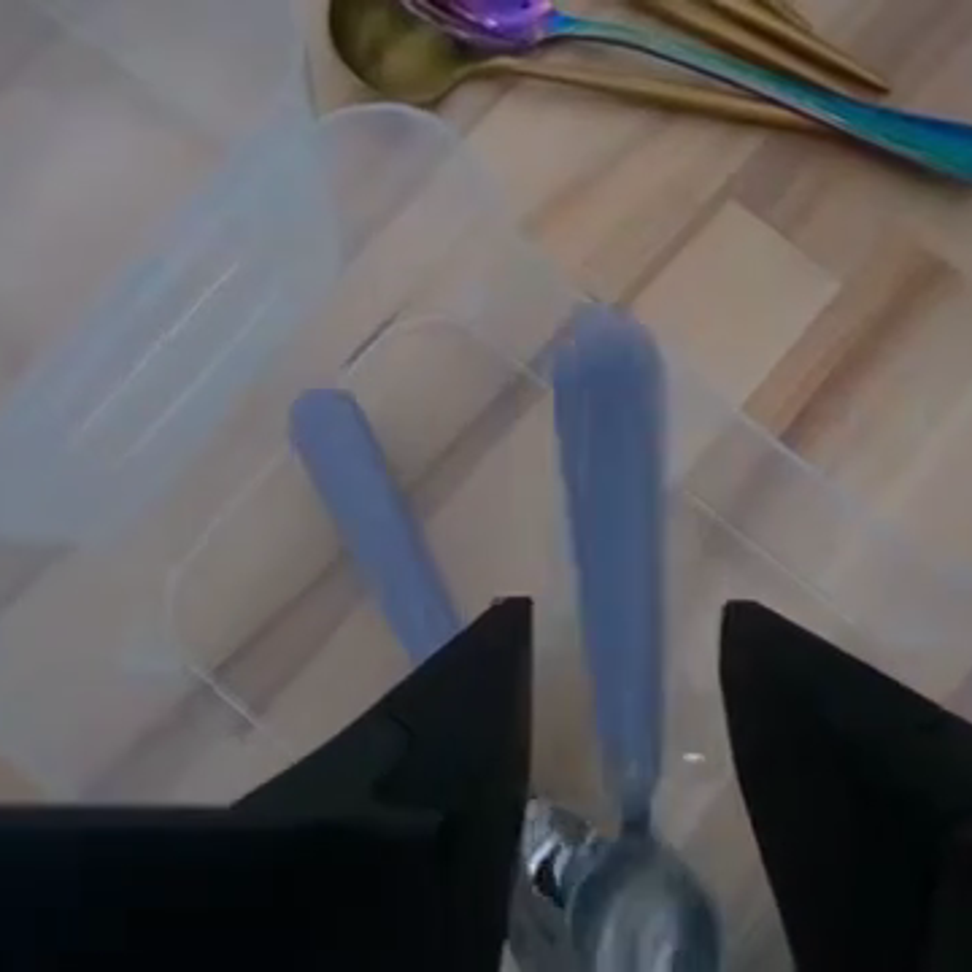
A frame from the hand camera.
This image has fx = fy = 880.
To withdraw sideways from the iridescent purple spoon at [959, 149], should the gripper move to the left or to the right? Left
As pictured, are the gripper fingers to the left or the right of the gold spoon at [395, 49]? Right
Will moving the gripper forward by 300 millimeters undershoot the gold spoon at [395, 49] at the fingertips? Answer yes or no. No
